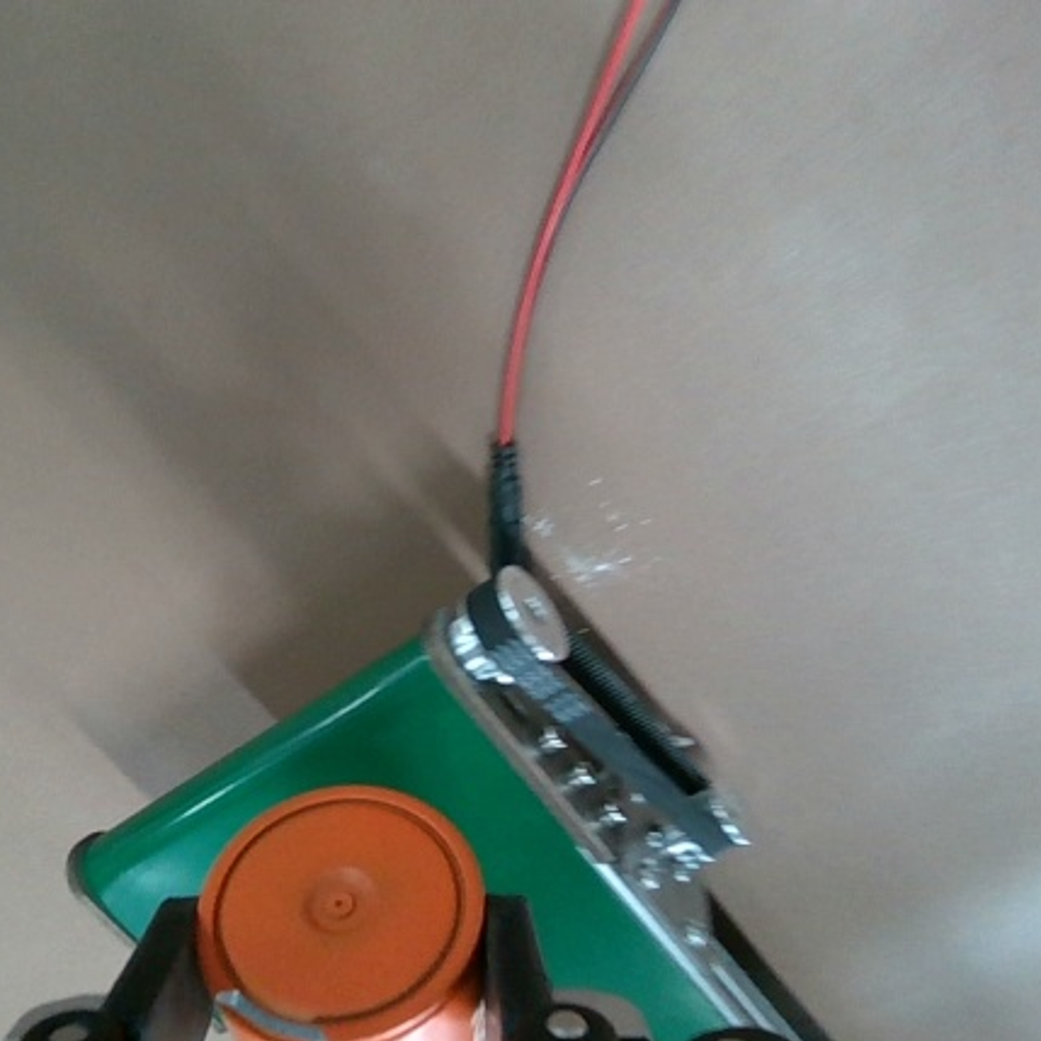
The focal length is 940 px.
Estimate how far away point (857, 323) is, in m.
0.249
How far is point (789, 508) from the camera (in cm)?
27.5
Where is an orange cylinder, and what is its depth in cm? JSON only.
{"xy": [340, 908], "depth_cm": 14.3}
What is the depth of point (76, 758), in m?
0.374
